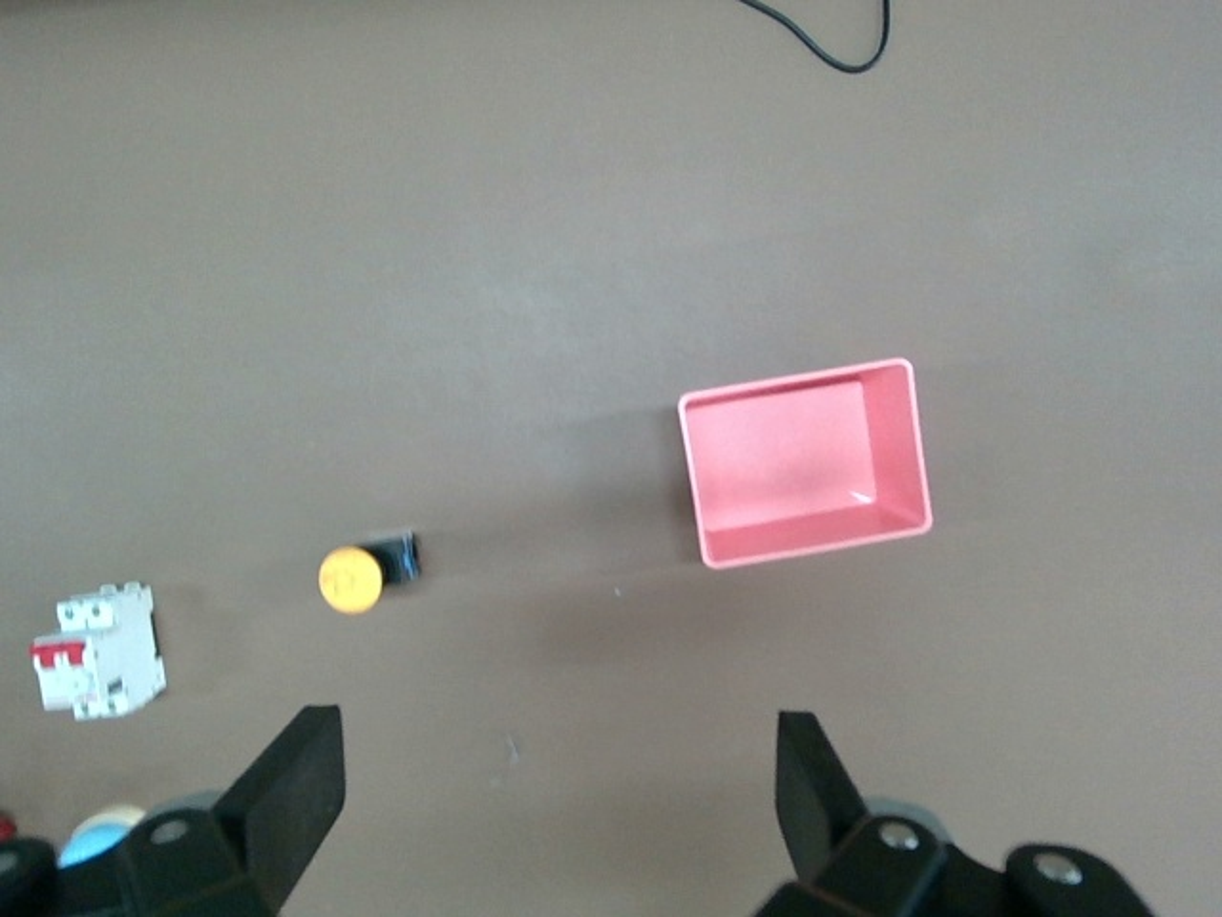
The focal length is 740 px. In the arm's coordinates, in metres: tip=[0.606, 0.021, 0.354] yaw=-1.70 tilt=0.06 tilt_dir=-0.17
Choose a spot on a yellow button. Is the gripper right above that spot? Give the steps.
Yellow button: pixel (350, 574)
Spot straight below the gripper: (594, 518)
Error right in the image: about -0.143 m
Error up in the image: about -0.021 m
Image right, in the arm's axes = (cos(yaw), sin(yaw)) = (cos(-1.70), sin(-1.70)) = (-0.129, -0.992)
Image up, in the arm's axes = (-sin(yaw), cos(yaw)) = (0.992, -0.129)
Move = error right * image right + error up * image up = -0.143 * (-0.129, -0.992) + (-0.021) * (0.992, -0.129) = (-0.002, 0.145) m
Goal = tip + move = (0.606, 0.021) + (-0.002, 0.145) = (0.604, 0.166) m
Distance to move = sqrt((-0.002)^2 + 0.145^2) = 0.145 m
Lined up (within 0.02 m)? 0.145 >= 0.02, so no
